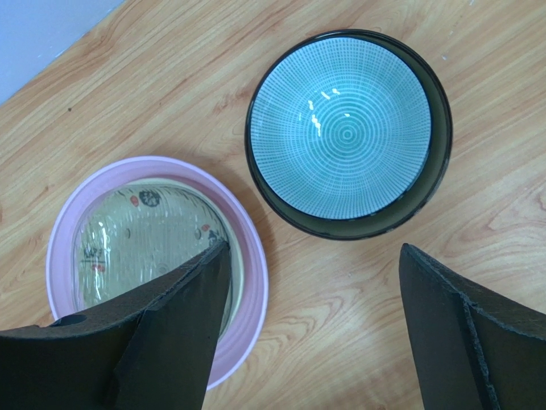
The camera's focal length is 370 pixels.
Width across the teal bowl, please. 0.126 m.
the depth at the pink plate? 0.298 m.
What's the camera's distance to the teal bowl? 0.268 m.
